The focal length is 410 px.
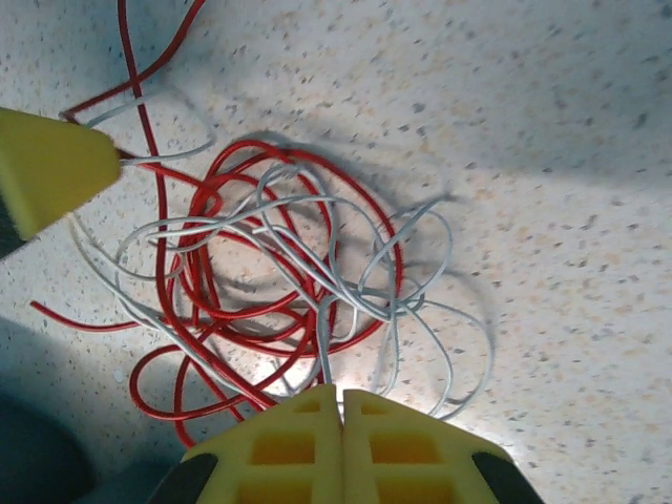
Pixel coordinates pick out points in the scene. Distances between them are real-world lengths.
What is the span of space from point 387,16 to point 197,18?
0.288ft

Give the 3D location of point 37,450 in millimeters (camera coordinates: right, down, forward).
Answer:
(-179, 116, 242)

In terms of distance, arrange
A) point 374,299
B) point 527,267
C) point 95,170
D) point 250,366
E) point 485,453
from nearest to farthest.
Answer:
point 485,453, point 95,170, point 527,267, point 374,299, point 250,366

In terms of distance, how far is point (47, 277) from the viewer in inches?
9.75

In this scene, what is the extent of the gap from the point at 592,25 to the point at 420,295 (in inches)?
4.25

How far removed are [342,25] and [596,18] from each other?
87mm

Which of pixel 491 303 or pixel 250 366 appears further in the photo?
pixel 250 366

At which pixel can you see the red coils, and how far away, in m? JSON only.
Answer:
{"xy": [253, 145], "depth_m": 0.177}

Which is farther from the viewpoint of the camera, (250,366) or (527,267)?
(250,366)

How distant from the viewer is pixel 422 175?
0.519 feet

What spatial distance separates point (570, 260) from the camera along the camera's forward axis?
0.144m

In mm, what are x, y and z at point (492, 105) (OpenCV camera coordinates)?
(55, -54, 145)

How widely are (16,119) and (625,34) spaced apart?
17.7cm

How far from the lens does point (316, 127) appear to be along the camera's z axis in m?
0.170

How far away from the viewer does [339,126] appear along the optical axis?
0.166 meters

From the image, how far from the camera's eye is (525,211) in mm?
147

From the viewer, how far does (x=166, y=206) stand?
7.91 inches

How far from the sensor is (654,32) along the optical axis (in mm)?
126
